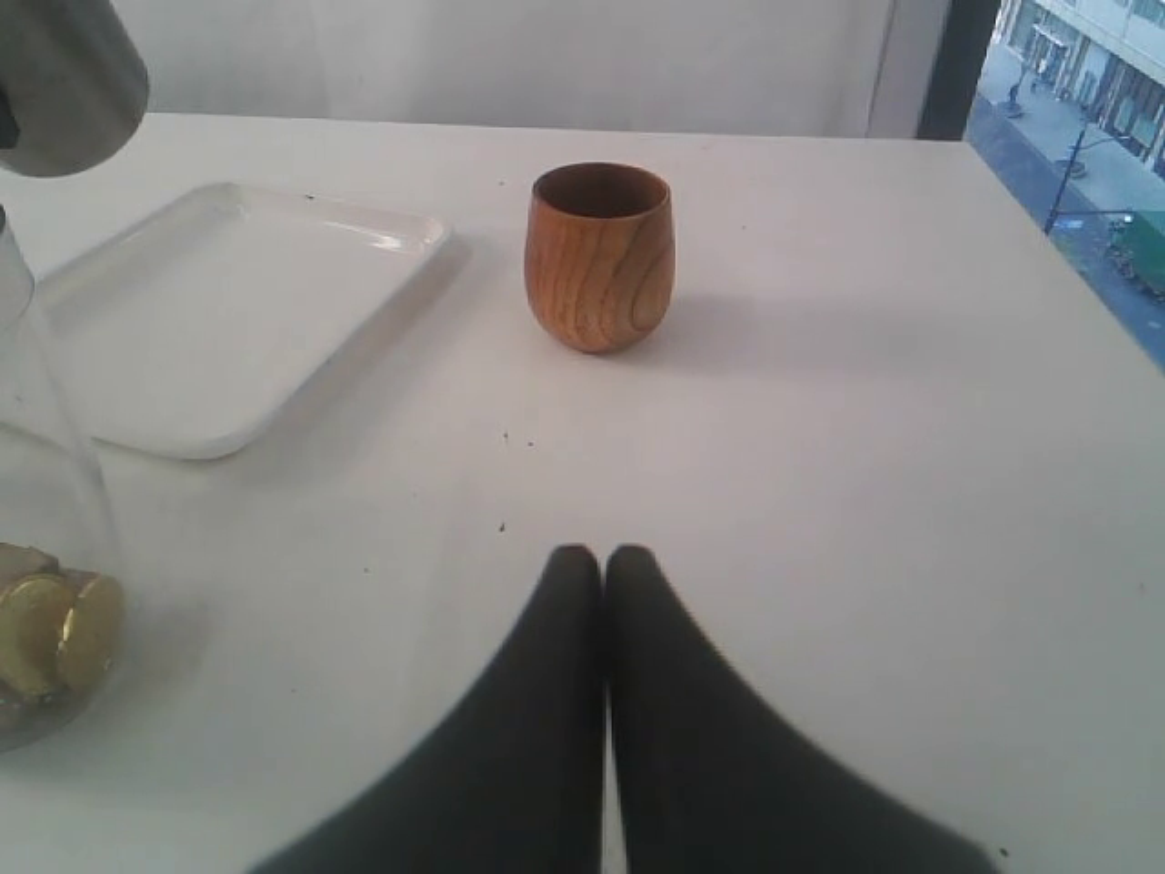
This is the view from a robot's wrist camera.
Q: Ignore everything else; how wide is the wooden cup at (601, 255)? Answer in a sentence.
A: From the image, the width of the wooden cup at (601, 255) is estimated at 2.9 inches.
Q: Tell me how far into the scene the wooden cup at (601, 255) sits, measured from the camera. Answer in a sentence.
A: Along the camera's viewing axis, the wooden cup at (601, 255) is 16.4 inches out.
Q: i need the depth for the tray at (239, 301)
Answer in a sentence.
A: The scene depth at the tray at (239, 301) is 19.5 inches.
